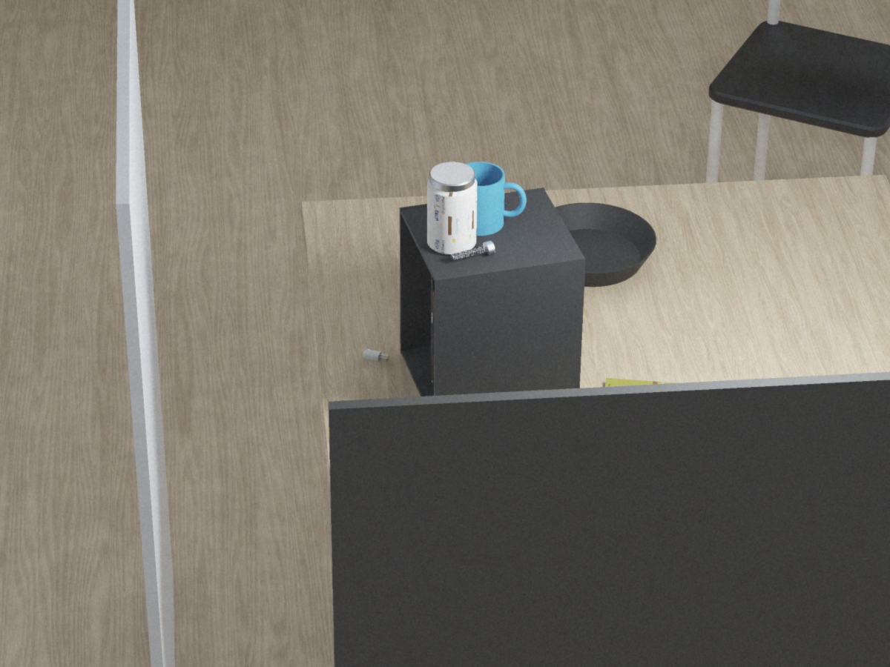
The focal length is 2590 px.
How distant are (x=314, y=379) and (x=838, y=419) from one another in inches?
88.42

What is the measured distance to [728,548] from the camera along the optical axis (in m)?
4.030

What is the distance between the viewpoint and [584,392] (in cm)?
384.1

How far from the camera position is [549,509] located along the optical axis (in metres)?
3.950

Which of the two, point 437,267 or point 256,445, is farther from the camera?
point 256,445

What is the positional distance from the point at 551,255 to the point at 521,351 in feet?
0.573

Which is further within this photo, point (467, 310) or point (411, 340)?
point (411, 340)

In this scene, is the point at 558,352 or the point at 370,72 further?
the point at 370,72

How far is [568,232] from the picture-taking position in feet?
13.962

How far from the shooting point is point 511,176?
6.717 m

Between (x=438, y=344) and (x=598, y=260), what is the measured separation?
60.5 cm

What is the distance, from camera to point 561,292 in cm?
421.5

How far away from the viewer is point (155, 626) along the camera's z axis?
4299mm

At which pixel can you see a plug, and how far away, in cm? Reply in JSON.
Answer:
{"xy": [375, 355], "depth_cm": 444.9}

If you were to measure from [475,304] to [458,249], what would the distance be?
0.308 feet

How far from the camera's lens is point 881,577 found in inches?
161.23

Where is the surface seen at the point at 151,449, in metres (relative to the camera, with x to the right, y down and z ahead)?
(-0.489, 0.193, 4.322)

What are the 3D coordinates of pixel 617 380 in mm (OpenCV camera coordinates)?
(292, 80, 4392)
